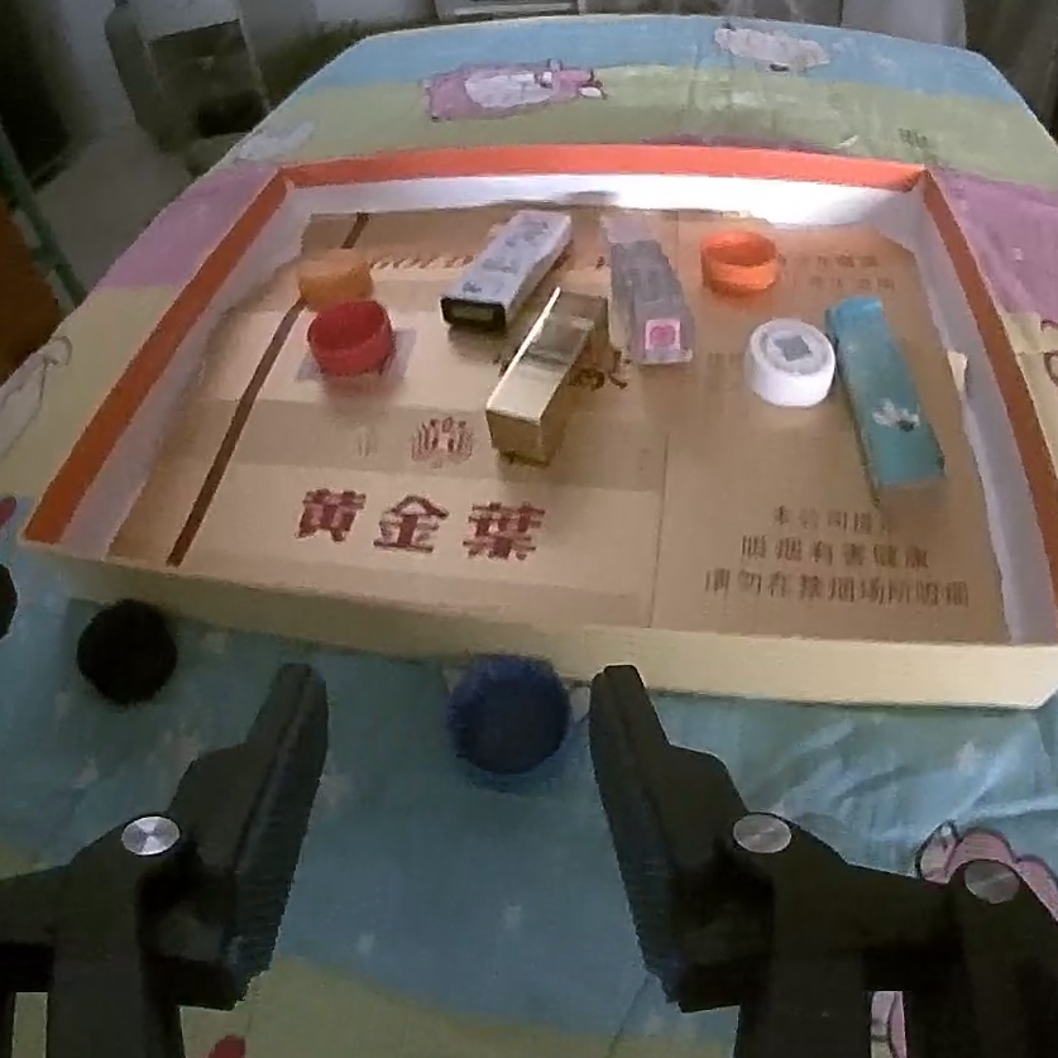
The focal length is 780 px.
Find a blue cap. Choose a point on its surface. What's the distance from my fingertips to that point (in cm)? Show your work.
Where the fingertips would meet: pixel (470, 697), depth: about 12.9 cm
Blue cap: pixel (510, 703), depth: about 17.9 cm
Forward = object depth - fingertip depth = 17.9 - 12.9 = 5.0 cm
Right of the fingertips: about 1.0 cm
Down from the fingertips: about 1.5 cm
Straight-line distance = sqrt(forward^2 + right^2 + down^2) = sqrt(5.0^2 + 1.0^2 + 1.5^2) = 5.3 cm
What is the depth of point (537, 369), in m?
0.23
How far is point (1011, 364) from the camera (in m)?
0.20
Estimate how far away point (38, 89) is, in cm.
227.9
